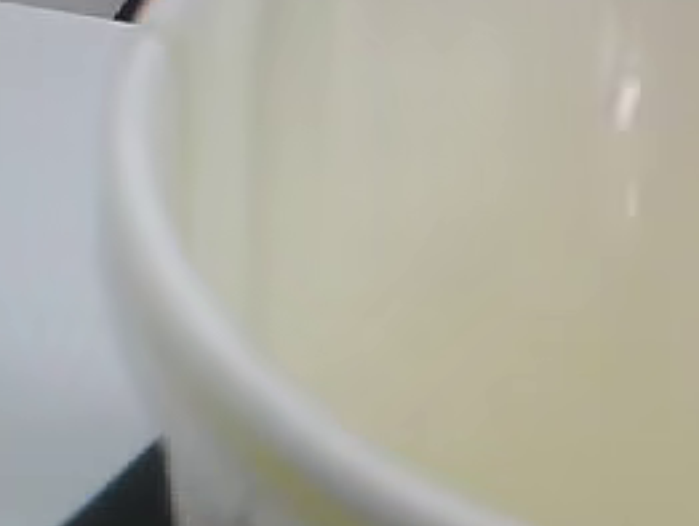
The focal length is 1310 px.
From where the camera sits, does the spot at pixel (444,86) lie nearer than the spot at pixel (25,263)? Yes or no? Yes
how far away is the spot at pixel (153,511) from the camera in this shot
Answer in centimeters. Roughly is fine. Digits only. 10
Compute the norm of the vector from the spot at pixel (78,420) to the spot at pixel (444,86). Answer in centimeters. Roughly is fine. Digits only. 23
